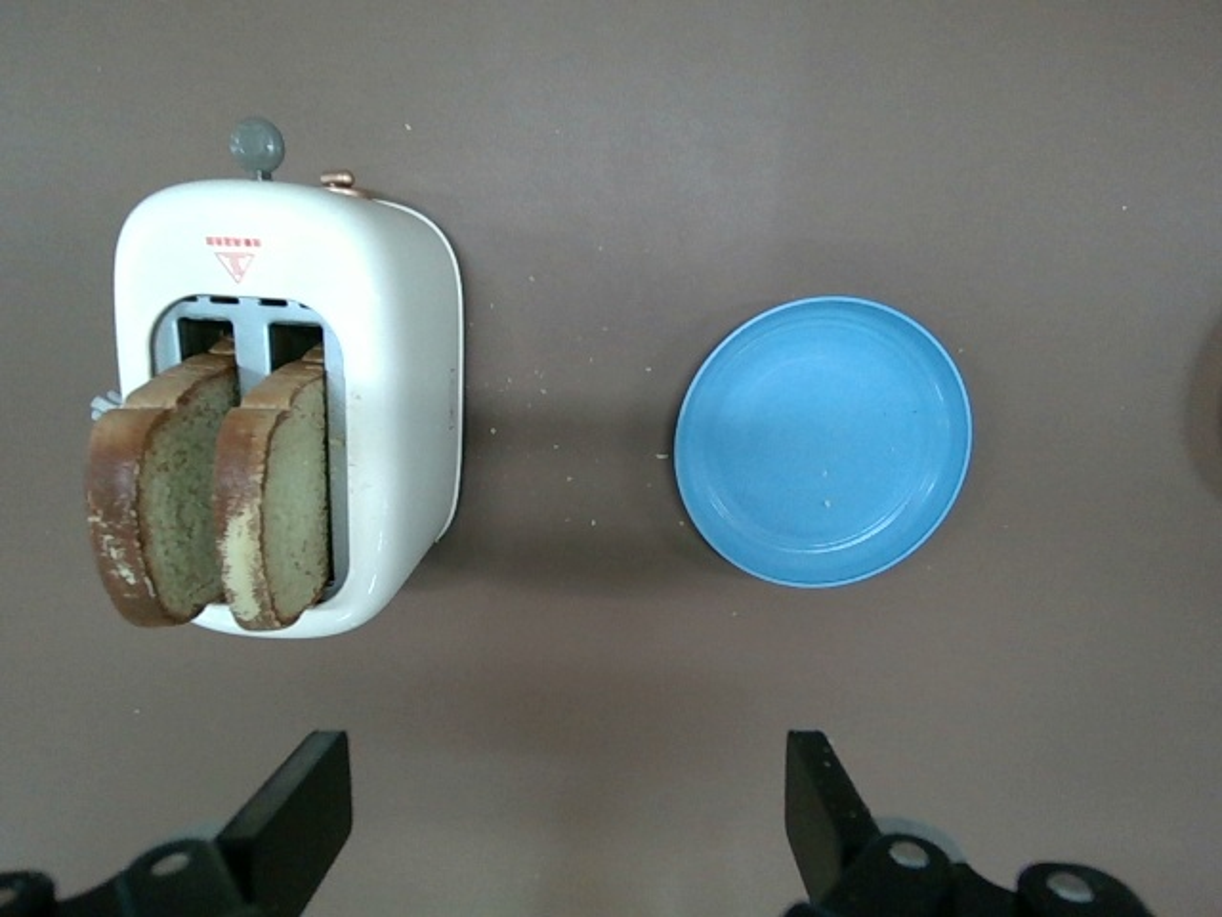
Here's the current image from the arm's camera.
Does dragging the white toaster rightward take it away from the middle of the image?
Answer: no
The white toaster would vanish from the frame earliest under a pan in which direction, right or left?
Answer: right
